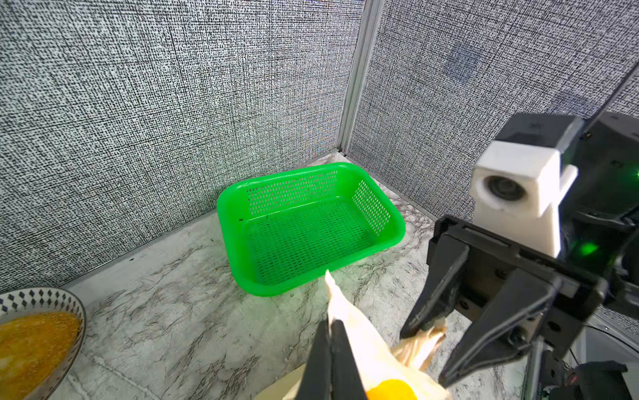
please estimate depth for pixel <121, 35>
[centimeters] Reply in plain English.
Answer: Pixel <121, 35> lies at roughly 31.3 cm from the camera.
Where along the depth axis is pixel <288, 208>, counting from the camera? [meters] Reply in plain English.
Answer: From the viewpoint of this photo, pixel <288, 208> is 0.587 m away.
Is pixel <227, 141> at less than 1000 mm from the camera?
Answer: Yep.
